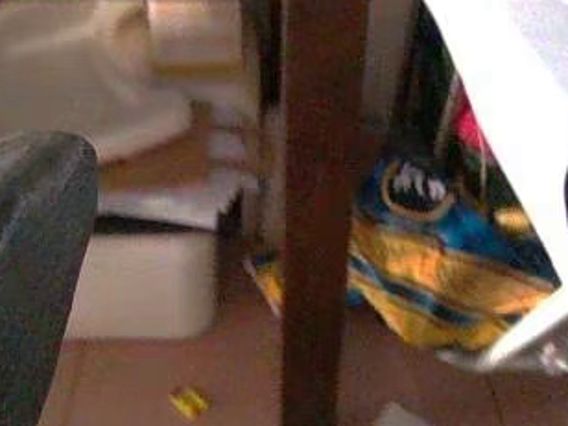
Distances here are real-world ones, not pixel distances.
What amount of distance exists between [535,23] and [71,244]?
0.224m

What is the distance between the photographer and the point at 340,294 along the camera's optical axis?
0.744 meters

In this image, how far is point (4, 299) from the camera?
2.83 inches

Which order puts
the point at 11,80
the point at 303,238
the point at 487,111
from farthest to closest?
the point at 11,80 > the point at 303,238 > the point at 487,111

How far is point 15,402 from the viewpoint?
7.7 cm

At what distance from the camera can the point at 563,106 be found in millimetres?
222

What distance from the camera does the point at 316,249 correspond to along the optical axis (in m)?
0.699

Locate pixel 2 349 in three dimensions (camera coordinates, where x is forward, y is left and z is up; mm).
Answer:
(72, 26, -13)

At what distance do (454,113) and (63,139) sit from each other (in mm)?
943

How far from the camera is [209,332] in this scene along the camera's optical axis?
1092 millimetres

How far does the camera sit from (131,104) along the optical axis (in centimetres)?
99.7

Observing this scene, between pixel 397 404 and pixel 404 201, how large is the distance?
26.5cm

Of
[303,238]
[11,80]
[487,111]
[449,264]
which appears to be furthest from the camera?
[11,80]

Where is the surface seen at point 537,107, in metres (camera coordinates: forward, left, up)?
(0.233, -0.080, 0.033)

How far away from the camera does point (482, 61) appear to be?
0.282 meters

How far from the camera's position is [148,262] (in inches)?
38.34

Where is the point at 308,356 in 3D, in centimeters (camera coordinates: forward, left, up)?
(80.4, -2.6, -14.8)

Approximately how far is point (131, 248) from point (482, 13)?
0.727 metres

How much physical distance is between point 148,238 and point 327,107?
0.429 m

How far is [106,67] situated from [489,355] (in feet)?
2.103

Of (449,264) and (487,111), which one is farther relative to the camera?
(449,264)

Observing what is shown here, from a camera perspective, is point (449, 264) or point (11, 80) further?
point (11, 80)
